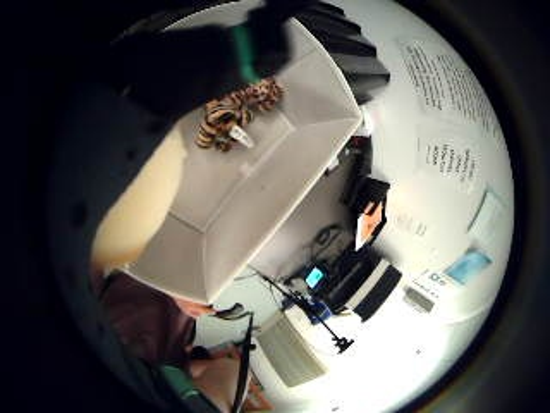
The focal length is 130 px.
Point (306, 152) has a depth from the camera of 21 centimeters.
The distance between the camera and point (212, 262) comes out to 19 centimeters.
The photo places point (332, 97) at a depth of 17 centimeters.
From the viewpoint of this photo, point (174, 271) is 15 centimeters away.
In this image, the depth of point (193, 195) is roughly 27 centimeters.
